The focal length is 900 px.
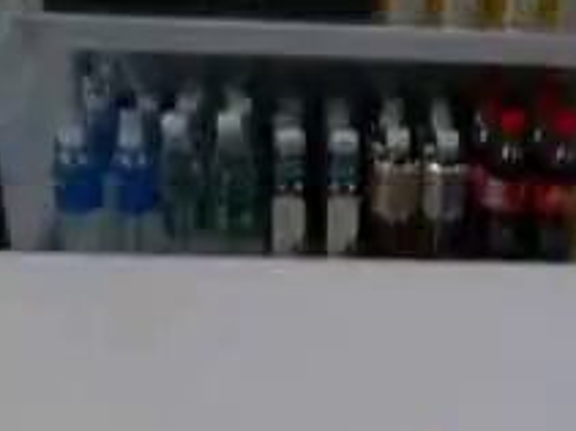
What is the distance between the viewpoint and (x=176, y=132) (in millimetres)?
1224

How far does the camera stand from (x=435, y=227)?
1.255 meters

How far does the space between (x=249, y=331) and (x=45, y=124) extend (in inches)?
37.76

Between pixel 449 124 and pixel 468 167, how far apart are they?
0.087 meters

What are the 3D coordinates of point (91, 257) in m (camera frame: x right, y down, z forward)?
(-0.095, 0.022, 0.453)

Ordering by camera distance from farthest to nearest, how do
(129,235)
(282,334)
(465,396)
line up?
(129,235) → (282,334) → (465,396)

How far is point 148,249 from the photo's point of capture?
4.281 feet

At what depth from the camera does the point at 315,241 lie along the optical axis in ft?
4.205

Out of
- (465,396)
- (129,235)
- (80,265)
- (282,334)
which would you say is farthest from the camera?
(129,235)

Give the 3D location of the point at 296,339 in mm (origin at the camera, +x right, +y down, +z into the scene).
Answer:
(4, 54, 388)

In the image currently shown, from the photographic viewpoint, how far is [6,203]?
1.188 metres

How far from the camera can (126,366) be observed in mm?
369

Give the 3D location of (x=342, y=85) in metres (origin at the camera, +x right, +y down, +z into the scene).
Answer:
(0.087, -0.194, 1.395)

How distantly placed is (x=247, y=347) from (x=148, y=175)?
88.4cm

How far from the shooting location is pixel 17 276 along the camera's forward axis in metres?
0.437

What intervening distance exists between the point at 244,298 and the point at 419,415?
11.3 centimetres

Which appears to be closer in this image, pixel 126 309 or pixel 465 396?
pixel 465 396

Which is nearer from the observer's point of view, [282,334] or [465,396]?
[465,396]

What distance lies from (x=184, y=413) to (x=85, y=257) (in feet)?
0.445

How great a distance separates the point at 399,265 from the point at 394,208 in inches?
31.61

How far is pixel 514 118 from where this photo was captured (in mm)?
1215

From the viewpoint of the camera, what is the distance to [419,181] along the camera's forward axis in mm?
1227

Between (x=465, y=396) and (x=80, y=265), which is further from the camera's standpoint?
(x=80, y=265)
